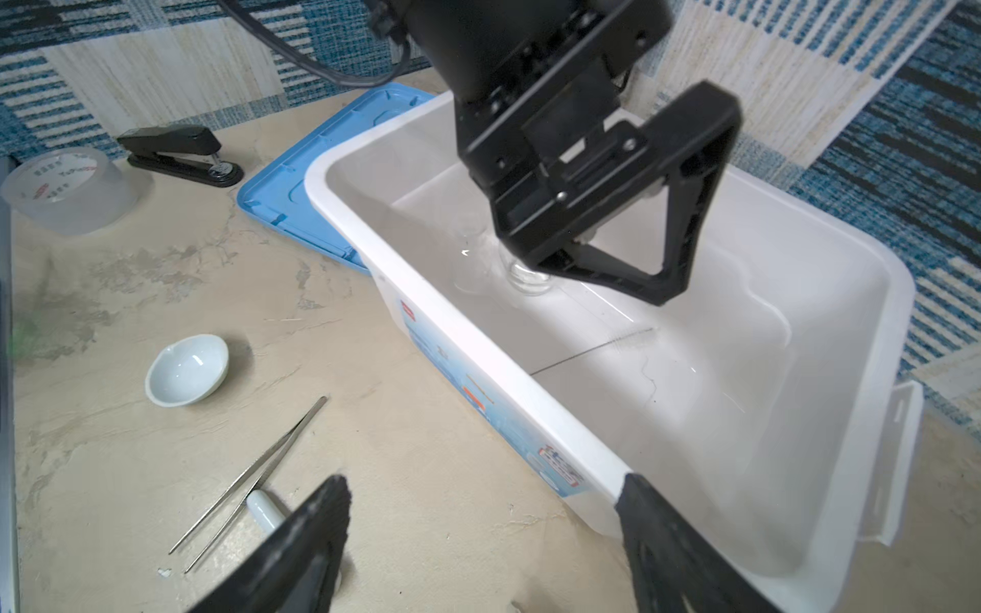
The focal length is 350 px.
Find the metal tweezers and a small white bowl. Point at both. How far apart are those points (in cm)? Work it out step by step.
Metal tweezers: pixel (287, 439), depth: about 30.1 cm
Small white bowl: pixel (189, 369), depth: about 31.7 cm
Gap across the image: about 11.4 cm
Depth gap = 31.7 - 30.1 = 1.6 cm
Total distance = sqrt(gap across the image^2 + depth gap^2) = sqrt(11.4^2 + 1.6^2) = 11.5 cm
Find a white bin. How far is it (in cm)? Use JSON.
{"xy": [771, 326], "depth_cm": 27.5}
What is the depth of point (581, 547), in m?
0.27
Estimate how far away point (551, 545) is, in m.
0.27
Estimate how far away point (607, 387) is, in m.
0.34
